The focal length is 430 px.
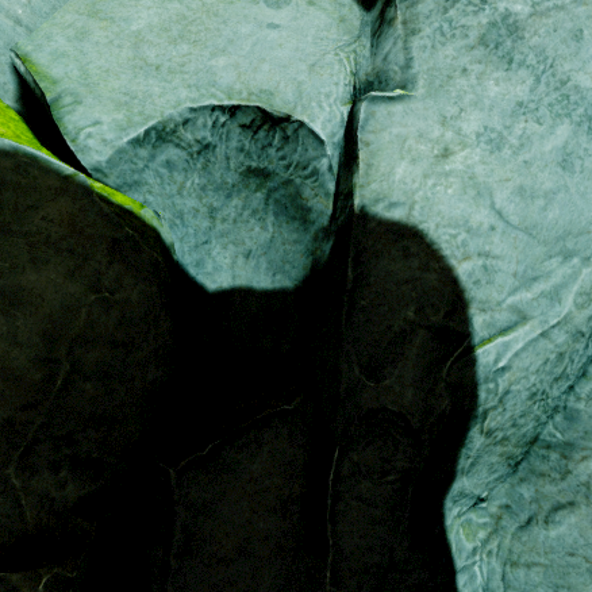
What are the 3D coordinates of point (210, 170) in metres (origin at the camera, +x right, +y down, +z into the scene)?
(-0.48, -0.70, 2.43)

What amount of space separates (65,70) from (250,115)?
3.24 feet

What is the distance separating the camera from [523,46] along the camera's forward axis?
6.99 feet

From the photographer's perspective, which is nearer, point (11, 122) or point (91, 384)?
point (91, 384)

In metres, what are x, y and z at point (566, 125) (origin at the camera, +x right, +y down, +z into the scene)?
(1.31, -0.82, 2.10)

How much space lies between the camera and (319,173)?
7.53ft

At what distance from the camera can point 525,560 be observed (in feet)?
7.65

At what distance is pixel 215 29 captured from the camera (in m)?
2.45

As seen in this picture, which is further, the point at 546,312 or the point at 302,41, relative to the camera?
the point at 302,41

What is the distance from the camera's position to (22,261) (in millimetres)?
1894

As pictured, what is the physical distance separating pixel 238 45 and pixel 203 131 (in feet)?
1.75

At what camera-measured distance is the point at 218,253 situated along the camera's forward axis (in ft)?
8.48

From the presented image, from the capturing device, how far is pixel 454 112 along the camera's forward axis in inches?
82.9

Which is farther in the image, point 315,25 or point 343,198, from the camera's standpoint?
point 315,25

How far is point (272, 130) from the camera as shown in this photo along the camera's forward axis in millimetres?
2334

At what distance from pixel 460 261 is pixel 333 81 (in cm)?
117

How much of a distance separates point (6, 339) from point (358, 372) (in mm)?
1540

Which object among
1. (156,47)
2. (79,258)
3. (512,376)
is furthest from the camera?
(156,47)

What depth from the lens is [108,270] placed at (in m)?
2.03

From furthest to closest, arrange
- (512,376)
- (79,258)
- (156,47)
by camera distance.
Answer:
(156,47), (512,376), (79,258)

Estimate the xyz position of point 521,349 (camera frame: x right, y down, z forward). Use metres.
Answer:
(1.09, 0.26, 2.09)

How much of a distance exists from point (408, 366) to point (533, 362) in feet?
2.23

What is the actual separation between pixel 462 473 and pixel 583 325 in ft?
3.26
